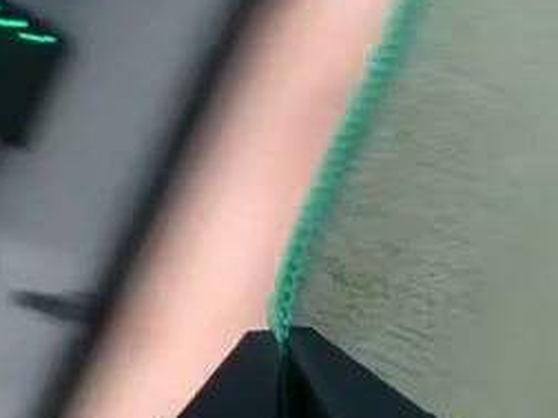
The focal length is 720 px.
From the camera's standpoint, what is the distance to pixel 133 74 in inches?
89.56

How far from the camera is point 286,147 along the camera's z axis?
14.06 inches

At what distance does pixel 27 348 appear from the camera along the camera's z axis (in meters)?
2.162

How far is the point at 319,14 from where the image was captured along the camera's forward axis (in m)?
0.375

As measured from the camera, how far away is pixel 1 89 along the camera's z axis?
2.544 meters

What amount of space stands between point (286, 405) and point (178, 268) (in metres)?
0.299

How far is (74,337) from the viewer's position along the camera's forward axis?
1.295ft

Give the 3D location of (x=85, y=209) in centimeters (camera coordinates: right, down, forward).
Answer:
(-61.2, 0.1, 220.9)

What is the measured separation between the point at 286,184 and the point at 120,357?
0.137 metres

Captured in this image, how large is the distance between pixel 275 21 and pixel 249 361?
331mm

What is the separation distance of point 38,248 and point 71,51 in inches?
31.38

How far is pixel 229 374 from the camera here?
0.086m

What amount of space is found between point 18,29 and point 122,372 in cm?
243.3

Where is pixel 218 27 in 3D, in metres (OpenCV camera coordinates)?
(-0.036, -0.102, 0.408)

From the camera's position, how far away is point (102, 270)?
1.312 ft

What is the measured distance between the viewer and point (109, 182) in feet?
7.100

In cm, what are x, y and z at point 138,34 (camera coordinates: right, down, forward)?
(-46.6, -57.2, 234.1)
